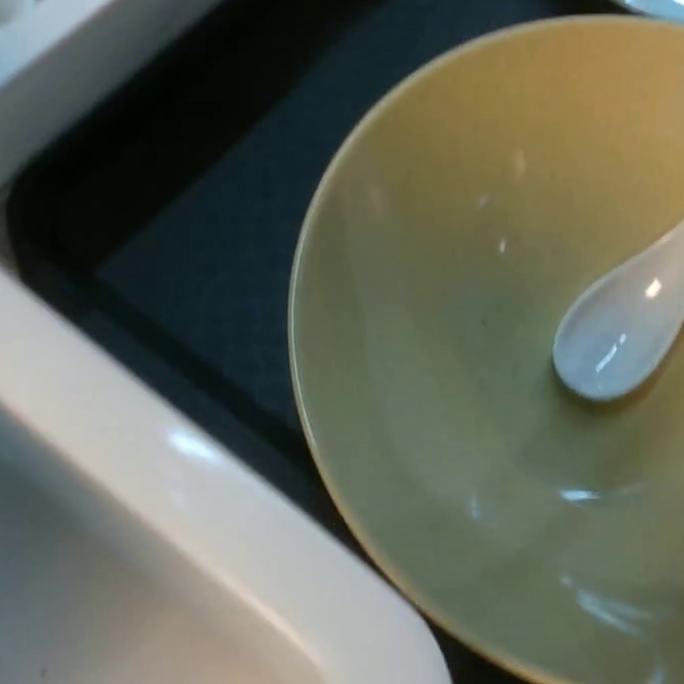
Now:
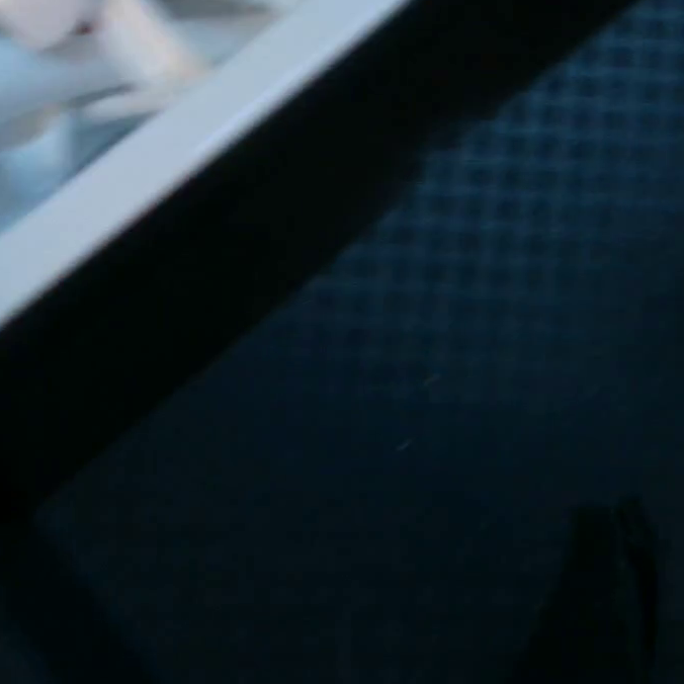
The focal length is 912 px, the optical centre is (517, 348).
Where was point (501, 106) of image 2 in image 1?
[363, 2]
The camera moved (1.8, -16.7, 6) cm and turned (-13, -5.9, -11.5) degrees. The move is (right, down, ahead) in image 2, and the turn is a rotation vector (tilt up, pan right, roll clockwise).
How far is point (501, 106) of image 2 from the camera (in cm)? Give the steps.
Same point in image 1: (363, 2)
Lens distortion: small
With the camera's turn undone = (363, 2) rotated by (13, 5.9, 11.5) degrees = (547, -274)
Parallax in y = -274 - 106 = -380 px
Pixels from centre = -274 - 348 = -622 px
Depth = (focal length * move down - pixels from centre * move ahead) / parallax = (912 * (-16.7) - (-622) * 6) / (-380) = (-15230.4 - (-3732)) / (-380) = -11498.4 / (-380) = 30.3 cm
